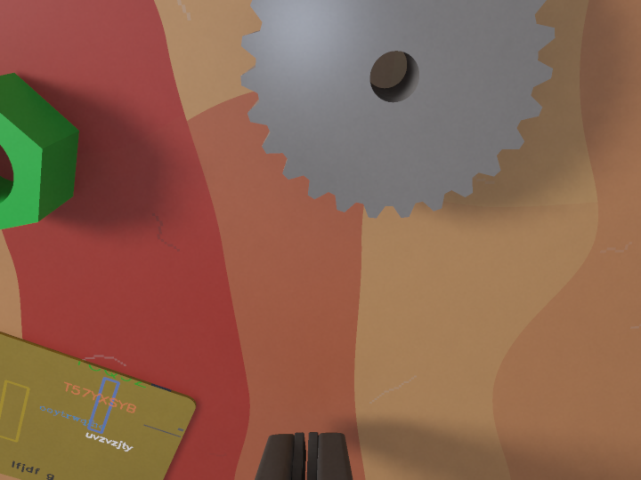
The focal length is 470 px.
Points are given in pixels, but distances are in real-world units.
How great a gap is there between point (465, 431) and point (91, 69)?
0.125 metres

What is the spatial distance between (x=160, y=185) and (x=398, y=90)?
2.05 inches

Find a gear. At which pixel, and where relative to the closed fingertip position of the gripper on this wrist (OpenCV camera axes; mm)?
(408, 118), offset (18, -71, -41)

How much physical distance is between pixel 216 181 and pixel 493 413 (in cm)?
9.3

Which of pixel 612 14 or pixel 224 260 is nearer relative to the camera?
pixel 612 14

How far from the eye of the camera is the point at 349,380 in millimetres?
122

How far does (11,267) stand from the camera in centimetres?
10.9

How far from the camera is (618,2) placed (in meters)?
0.082

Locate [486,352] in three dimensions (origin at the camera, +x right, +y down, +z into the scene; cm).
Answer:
(4.1, 2.8, 11.7)

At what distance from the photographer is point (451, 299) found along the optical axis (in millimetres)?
110

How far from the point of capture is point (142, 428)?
13.1 cm

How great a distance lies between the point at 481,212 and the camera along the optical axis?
3.94 inches

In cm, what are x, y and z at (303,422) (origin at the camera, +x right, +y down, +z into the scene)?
(-0.5, 5.0, 12.9)

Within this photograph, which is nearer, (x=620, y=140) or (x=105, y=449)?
(x=620, y=140)

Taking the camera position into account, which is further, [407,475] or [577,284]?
[407,475]

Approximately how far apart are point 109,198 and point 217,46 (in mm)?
40

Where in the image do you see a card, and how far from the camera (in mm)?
[83,418], 130 mm

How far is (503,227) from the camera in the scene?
10.1 centimetres

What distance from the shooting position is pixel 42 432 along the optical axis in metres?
0.133
